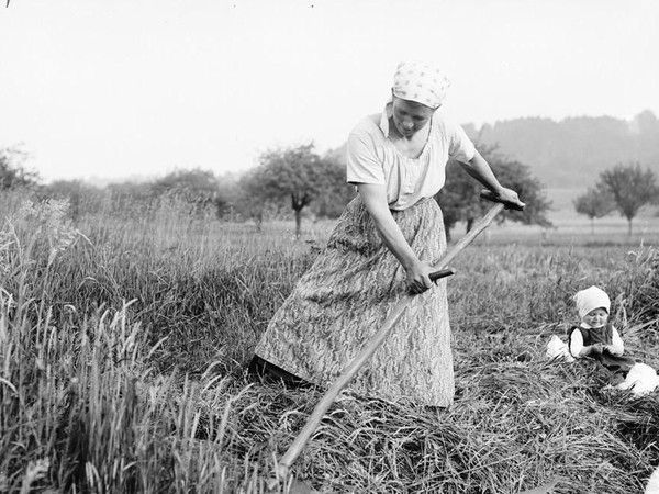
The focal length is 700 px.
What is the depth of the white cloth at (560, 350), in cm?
429.3
